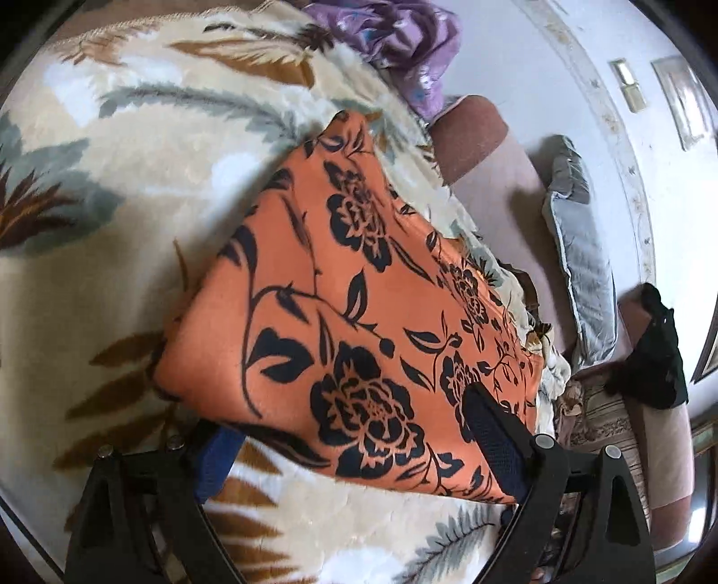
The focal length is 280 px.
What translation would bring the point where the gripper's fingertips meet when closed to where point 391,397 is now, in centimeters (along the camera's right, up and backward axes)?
(1.7, -1.0, -0.3)

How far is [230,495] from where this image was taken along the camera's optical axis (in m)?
0.085

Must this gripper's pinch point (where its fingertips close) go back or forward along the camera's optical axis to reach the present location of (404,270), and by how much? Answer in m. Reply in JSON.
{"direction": "forward", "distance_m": 0.064}

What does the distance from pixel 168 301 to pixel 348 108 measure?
309mm

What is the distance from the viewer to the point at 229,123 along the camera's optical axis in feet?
0.468

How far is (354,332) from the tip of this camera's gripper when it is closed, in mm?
24

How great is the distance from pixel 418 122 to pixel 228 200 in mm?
404

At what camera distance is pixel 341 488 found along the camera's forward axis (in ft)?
0.415

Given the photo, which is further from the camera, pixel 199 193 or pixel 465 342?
pixel 465 342

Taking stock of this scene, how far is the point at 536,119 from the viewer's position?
500 millimetres

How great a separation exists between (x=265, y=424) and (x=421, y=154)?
1.432ft

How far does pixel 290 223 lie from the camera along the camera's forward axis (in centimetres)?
11.6

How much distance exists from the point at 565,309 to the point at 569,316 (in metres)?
0.036

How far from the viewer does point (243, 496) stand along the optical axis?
8.9cm

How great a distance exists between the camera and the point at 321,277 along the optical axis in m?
0.127

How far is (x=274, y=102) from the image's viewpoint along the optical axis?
7.15 inches

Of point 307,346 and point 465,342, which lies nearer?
point 307,346

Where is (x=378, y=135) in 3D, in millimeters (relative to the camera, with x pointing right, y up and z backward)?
(28, 231, -315)

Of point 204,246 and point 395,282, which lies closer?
point 204,246

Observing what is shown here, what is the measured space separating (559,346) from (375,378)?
0.784 metres

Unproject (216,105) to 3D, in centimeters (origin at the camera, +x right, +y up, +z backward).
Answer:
(-10.3, 14.8, -14.0)

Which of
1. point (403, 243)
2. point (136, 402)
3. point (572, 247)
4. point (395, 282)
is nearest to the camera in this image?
point (136, 402)

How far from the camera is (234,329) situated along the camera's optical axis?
0.077m

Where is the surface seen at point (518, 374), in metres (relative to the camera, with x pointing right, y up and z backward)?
(0.202, -0.083, -0.299)

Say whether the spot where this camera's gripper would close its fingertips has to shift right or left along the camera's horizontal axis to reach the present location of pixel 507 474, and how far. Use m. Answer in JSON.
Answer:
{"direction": "right", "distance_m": 0.048}

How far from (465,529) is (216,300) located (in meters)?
0.290

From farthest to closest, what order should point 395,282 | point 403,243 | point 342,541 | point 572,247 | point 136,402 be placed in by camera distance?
point 572,247
point 403,243
point 395,282
point 342,541
point 136,402
